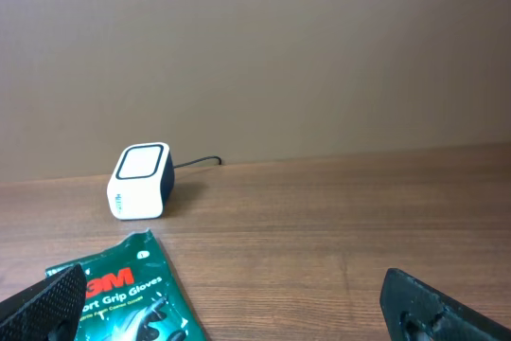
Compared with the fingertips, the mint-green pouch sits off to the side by 0.098 m to the left.
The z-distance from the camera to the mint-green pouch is 0.306 m.
